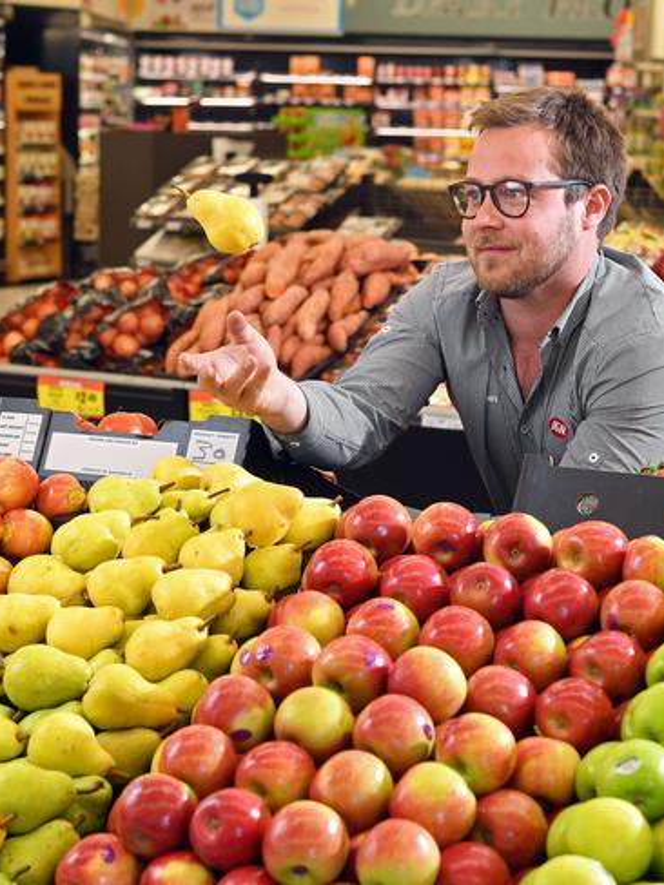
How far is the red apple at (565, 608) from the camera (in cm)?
189.0
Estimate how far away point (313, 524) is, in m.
2.13
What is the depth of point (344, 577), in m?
1.98
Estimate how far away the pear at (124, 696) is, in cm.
184.5
